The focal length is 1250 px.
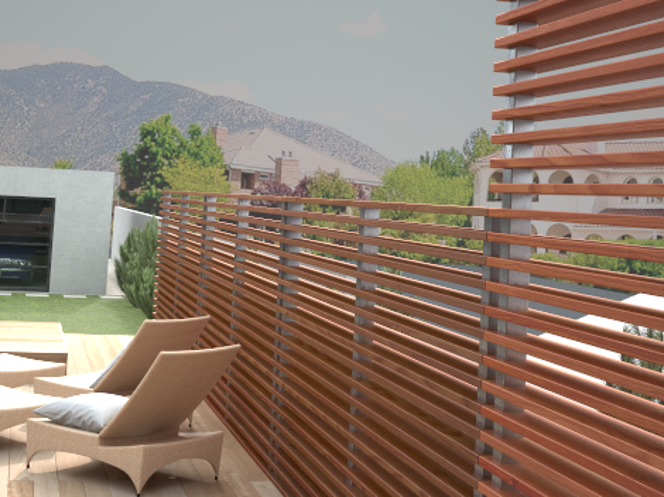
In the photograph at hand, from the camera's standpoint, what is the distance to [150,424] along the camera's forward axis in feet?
25.4

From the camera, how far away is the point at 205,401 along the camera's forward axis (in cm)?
1067

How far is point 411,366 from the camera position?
17.8ft

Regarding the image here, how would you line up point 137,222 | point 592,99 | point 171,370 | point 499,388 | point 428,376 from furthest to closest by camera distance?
point 137,222
point 171,370
point 428,376
point 499,388
point 592,99

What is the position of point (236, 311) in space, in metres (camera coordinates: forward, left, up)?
(9.41, 0.71, -0.46)

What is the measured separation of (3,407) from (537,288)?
16.7ft

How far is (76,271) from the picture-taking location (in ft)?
93.1

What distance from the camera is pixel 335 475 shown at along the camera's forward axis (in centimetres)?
646

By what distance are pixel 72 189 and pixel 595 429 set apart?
25.6 m

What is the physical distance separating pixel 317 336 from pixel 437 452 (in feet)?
7.45

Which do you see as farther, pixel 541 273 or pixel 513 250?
pixel 513 250

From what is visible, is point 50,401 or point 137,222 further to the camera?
point 137,222

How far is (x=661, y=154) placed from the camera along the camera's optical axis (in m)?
3.24

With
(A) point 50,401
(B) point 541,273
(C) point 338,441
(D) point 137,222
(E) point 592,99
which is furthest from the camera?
(D) point 137,222

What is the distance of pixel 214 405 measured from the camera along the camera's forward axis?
34.0 feet

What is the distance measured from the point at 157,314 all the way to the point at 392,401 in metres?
9.67

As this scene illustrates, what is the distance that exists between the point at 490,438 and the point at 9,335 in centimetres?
890

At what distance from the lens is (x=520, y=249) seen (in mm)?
4350

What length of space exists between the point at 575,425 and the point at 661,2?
49.3 inches

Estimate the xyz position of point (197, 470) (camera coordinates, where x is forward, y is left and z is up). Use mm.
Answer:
(8098, 849, -1379)

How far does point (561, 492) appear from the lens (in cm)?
399

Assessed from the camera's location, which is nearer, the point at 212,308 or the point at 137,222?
the point at 212,308

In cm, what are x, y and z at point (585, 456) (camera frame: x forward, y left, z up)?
(366, -72, -58)
